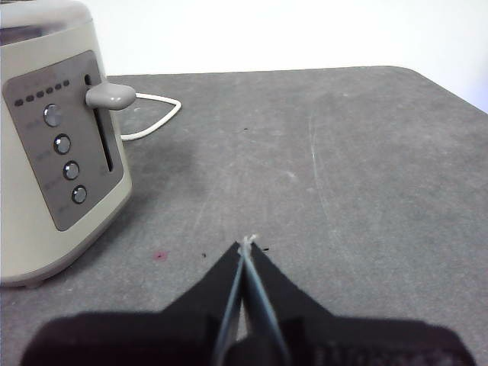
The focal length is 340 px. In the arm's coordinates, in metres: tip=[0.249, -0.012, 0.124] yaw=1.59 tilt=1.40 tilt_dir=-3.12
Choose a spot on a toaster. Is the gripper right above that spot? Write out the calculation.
Toaster: pixel (53, 152)
Where the gripper would land: below the image
Error right in the image ~ -0.127 m
Error up in the image ~ 0.100 m
Image right, in the arm's axes = (cos(yaw), sin(yaw)) = (cos(1.59), sin(1.59)) = (-0.019, 1.000)
Image up, in the arm's axes = (-sin(yaw), cos(yaw)) = (-1.000, -0.019)
Move = error right * image right + error up * image up = -0.127 * (-0.019, 1.000) + 0.100 * (-1.000, -0.019) = (-0.098, -0.129) m
Goal = tip + move = (0.249, -0.012) + (-0.098, -0.129) = (0.151, -0.141) m
Distance to move = sqrt((-0.098)**2 + (-0.129)**2) = 0.162 m
Lined up (within 0.02 m)? 0.162 >= 0.02, so no
